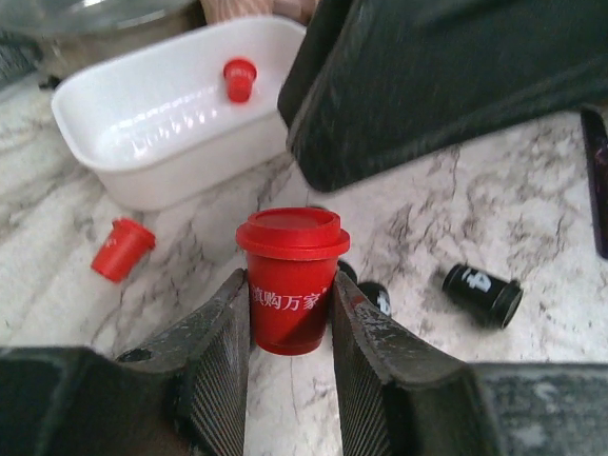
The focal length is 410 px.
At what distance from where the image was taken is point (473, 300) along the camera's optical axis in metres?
0.26

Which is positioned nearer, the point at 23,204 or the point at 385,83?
the point at 385,83

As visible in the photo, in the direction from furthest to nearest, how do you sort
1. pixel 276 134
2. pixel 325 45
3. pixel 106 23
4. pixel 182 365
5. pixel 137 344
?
pixel 106 23
pixel 276 134
pixel 137 344
pixel 325 45
pixel 182 365

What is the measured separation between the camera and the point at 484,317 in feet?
0.85

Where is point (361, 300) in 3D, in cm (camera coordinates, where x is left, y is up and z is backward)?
(-1.6, -2.0, -11.2)

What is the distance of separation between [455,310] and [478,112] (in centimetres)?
22.9

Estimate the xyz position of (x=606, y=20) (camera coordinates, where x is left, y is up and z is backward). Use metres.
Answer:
(-0.055, 0.038, -0.076)

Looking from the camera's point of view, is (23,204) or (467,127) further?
(23,204)

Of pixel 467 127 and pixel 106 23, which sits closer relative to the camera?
pixel 467 127

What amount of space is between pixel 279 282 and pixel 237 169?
0.25 metres

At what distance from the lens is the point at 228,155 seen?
0.34 meters

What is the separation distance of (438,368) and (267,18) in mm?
443

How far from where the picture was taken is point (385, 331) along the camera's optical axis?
0.297ft

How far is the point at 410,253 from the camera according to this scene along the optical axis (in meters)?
0.32

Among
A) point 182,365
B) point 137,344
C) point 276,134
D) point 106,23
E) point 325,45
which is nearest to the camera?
point 182,365

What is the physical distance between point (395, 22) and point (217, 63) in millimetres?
409

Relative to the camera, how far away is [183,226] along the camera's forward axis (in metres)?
0.34

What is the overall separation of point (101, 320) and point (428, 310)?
0.23m

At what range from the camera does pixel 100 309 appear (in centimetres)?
29.3

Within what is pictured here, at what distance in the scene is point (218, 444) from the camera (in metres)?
0.09

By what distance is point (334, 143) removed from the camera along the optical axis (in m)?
0.08

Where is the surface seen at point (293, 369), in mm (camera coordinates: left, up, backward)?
(7, -90, -261)

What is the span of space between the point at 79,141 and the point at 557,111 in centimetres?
36.6
